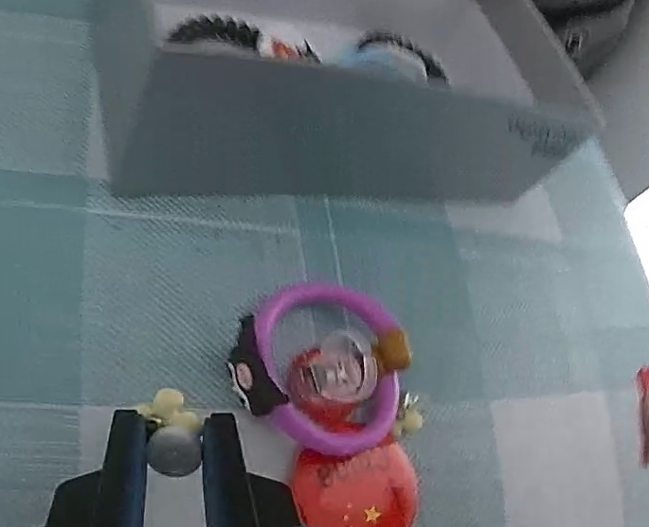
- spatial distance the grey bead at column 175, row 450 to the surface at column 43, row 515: 4.2 cm
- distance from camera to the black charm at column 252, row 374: 15.2 cm
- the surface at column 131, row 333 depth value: 15.4 cm
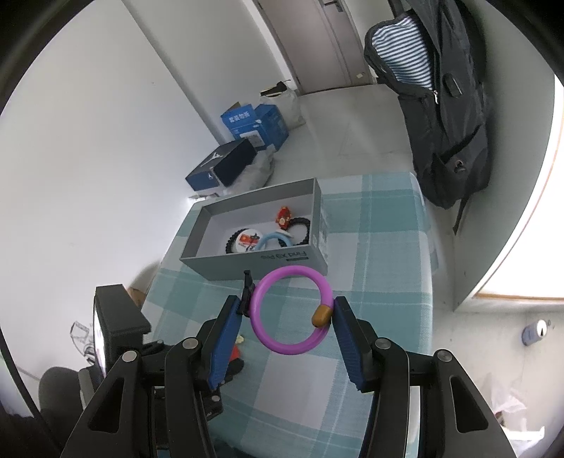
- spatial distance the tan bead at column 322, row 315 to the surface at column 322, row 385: 11.3 cm
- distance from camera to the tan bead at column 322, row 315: 11.3 cm
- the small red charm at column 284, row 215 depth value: 29.2 cm
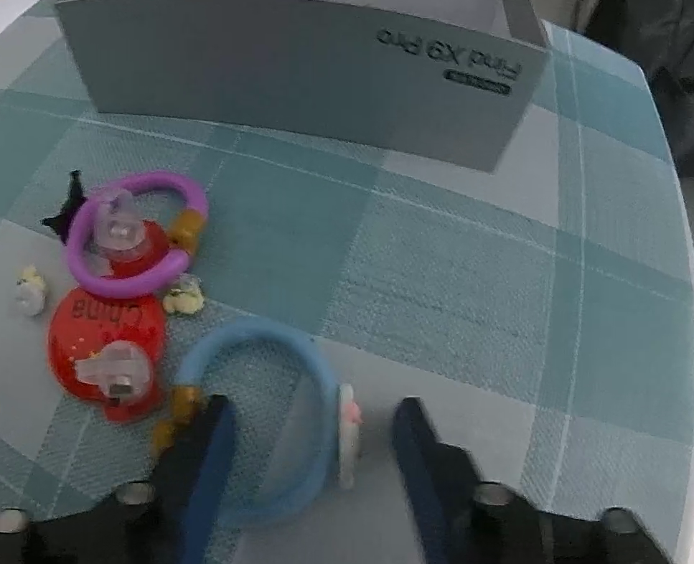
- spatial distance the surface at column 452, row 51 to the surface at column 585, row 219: 9.1 cm
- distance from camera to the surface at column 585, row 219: 16.6 cm
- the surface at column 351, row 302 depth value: 14.2 cm
